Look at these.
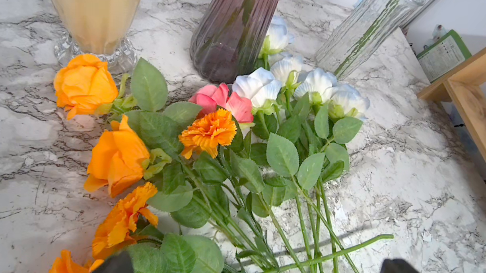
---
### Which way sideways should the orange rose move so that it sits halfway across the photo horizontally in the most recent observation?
right

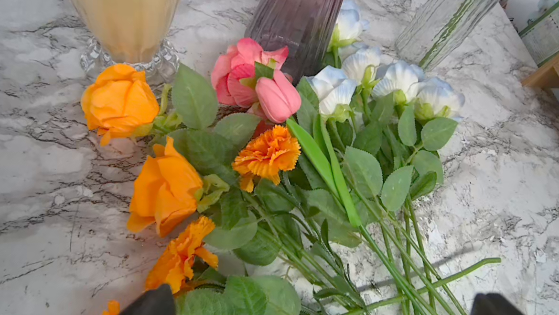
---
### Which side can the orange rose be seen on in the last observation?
left

